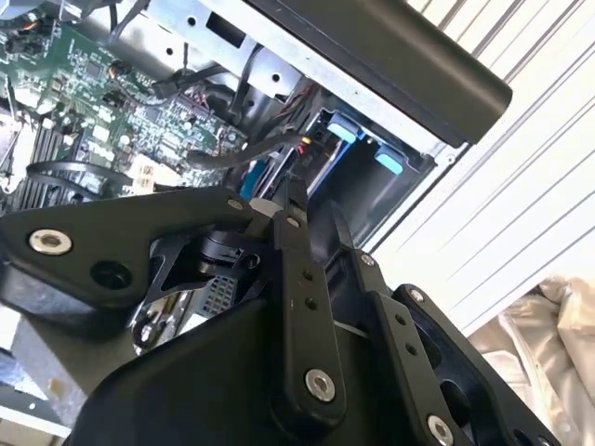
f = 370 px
How far does the surface at (16, 109) sit from the surface at (389, 306) in millimetres? A rough figure will do. 389 mm
Any idea how far the surface at (87, 32) is from the surface at (345, 402) in millimetres? A rough figure will do. 364 mm
Which one is closer up, the surface at (345, 402) or the surface at (87, 32)? the surface at (345, 402)
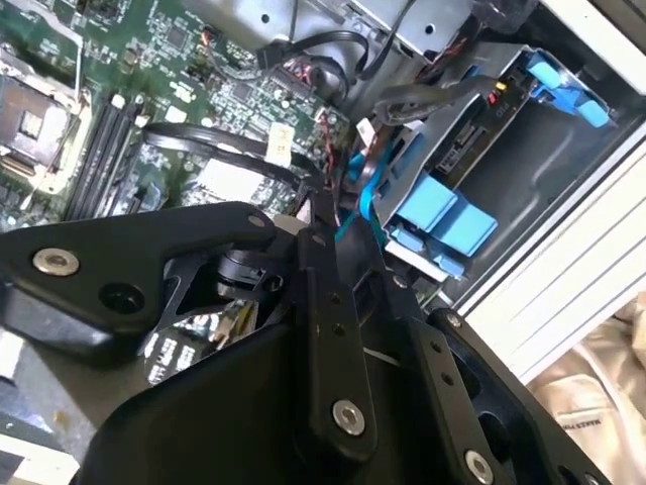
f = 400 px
How far does the surface at (575, 110) sit from the surface at (555, 336) in millimetres? A rough figure will do. 357 mm
Any idea how far the surface at (450, 211) is from the surface at (470, 222) in millimetres? A rough figure will do. 13 mm
Which one is closer up, the surface at (575, 110) or the surface at (555, 336)? the surface at (575, 110)
